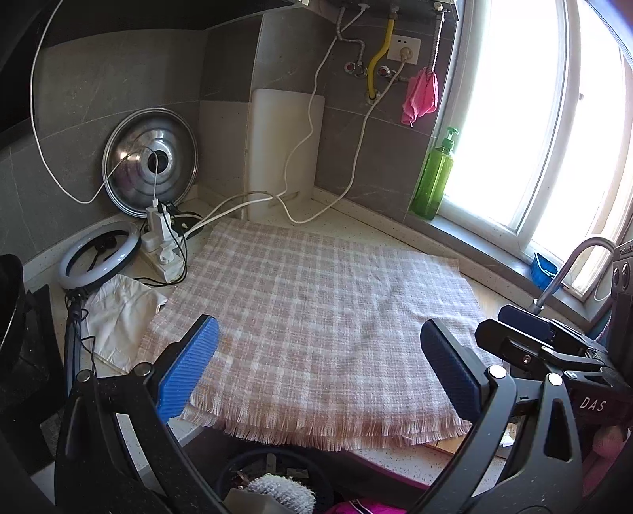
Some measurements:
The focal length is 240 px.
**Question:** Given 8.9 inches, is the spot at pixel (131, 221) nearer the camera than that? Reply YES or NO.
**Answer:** NO

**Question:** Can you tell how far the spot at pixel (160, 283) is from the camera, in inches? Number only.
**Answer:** 16.2

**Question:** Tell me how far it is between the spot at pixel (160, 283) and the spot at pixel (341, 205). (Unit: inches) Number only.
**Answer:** 22.8

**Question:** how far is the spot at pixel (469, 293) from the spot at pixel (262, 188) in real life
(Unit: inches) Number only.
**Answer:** 23.6

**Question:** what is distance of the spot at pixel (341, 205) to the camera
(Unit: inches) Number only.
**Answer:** 30.9

